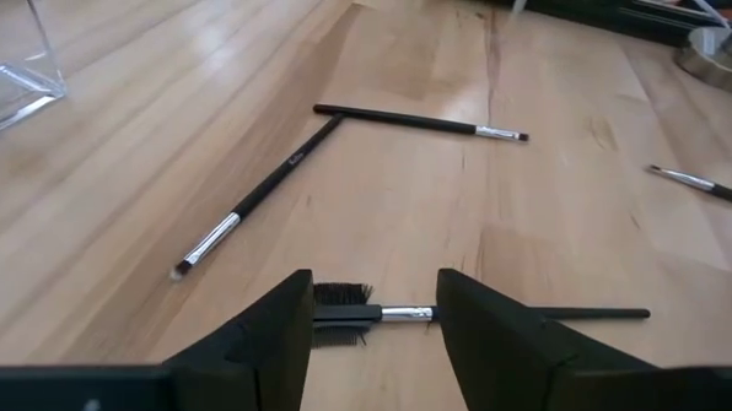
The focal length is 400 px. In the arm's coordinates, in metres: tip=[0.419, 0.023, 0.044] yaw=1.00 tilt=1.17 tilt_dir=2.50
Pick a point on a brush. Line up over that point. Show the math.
Brush: at (245, 206)
Going straight down, the gripper lands at: (348, 373)
Gap right in the image ≈ -0.050 m
Gap up in the image ≈ 0.075 m
Image right, in the arm's axes = (cos(yaw), sin(yaw)) = (cos(1.00), sin(1.00)) = (0.540, 0.841)
Image up, in the arm's axes = (-sin(yaw), cos(yaw)) = (-0.841, 0.540)
Move = gap right * image right + gap up * image up = -0.050 * (0.540, 0.841) + 0.075 * (-0.841, 0.540) = (-0.090, -0.002) m
Target = tip + move = (0.419, 0.023) + (-0.090, -0.002) = (0.329, 0.021) m
Distance to move = sqrt((-0.090)^2 + (-0.002)^2) = 0.090 m
Lined up before the move (within 0.02 m)? 0.090 >= 0.02, so no
